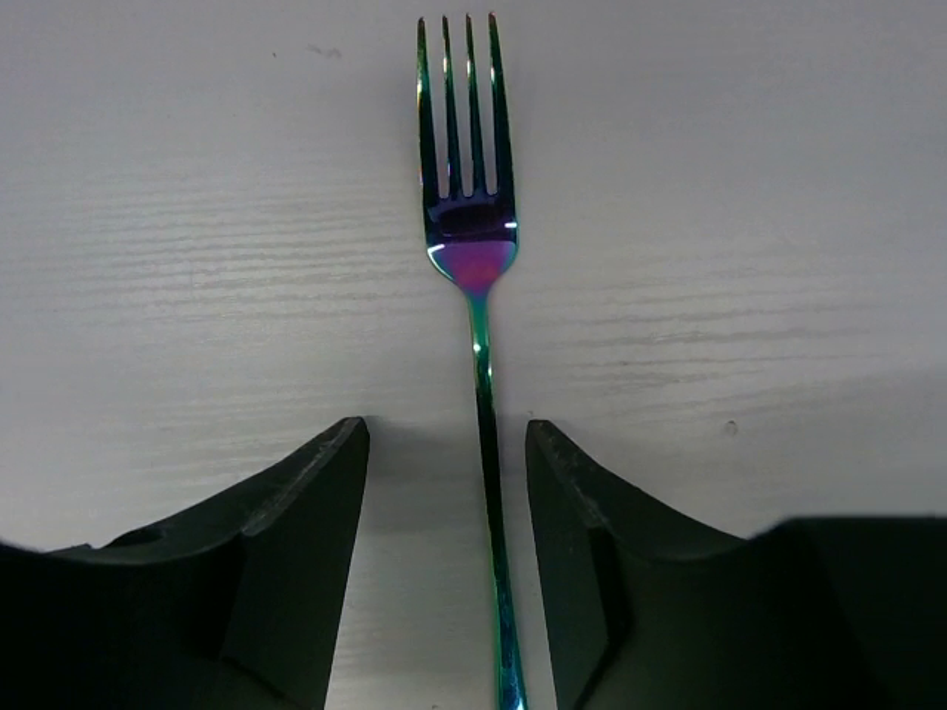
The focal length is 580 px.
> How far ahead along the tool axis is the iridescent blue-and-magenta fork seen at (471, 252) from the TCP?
0.030 metres.
